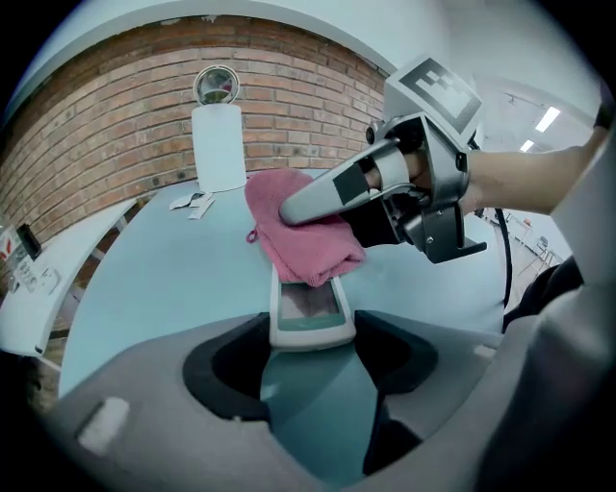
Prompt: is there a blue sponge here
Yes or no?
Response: no

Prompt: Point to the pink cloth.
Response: x=300, y=232

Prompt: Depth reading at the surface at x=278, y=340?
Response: Somewhere near 74 mm.

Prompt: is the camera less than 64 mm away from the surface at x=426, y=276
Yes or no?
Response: no

